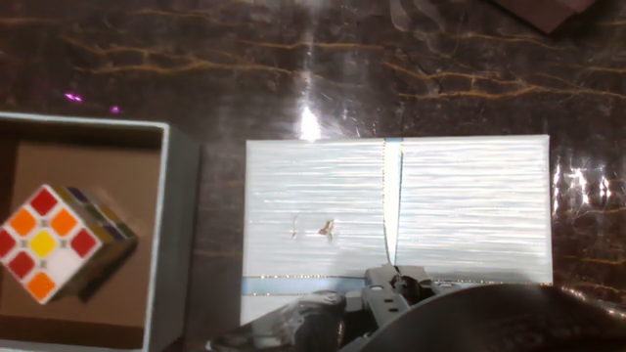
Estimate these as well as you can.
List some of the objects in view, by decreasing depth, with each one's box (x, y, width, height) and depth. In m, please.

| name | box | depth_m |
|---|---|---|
| open brown box | [0, 113, 200, 239] | 0.344 |
| rubik's cube | [0, 185, 137, 119] | 0.285 |

